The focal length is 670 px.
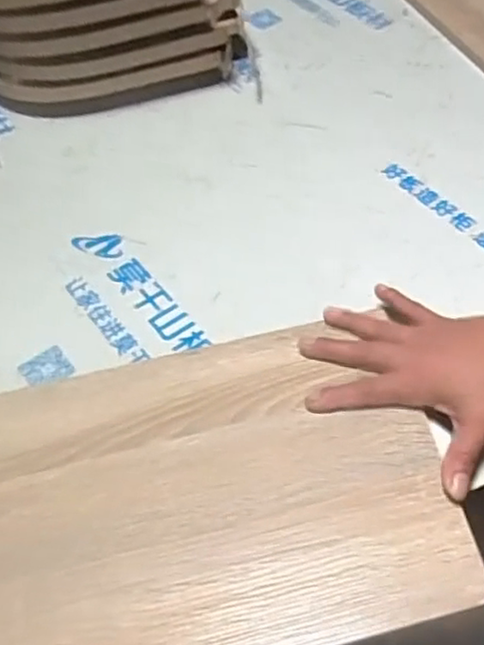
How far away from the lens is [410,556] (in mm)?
405

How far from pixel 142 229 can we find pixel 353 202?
0.191 metres

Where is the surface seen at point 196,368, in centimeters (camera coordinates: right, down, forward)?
(-3.3, 3.6, 51.2)

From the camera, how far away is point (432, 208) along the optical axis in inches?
23.83

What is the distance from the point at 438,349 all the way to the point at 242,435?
15.1 centimetres

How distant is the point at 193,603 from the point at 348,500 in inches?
4.55

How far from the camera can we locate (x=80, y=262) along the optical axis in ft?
2.024

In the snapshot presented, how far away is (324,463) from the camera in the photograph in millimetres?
450

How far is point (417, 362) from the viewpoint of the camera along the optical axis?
46.2 centimetres

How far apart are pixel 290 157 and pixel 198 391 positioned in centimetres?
27.8

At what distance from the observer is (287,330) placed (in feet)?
1.719

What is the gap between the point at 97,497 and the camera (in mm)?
462

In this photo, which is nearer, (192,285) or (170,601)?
(170,601)

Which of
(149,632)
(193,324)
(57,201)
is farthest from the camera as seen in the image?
(57,201)

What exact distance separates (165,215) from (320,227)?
142 mm

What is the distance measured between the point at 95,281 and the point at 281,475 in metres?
0.253

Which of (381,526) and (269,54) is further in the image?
(269,54)

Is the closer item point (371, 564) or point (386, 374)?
point (371, 564)

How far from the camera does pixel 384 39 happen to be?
778 millimetres

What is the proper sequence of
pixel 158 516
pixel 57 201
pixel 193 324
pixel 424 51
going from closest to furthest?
pixel 158 516, pixel 193 324, pixel 57 201, pixel 424 51

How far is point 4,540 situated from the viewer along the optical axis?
0.457 m

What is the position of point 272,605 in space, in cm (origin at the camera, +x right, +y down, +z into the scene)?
(1.9, 17.1, 39.8)

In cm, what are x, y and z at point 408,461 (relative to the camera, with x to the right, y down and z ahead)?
(11.3, 9.5, 44.2)
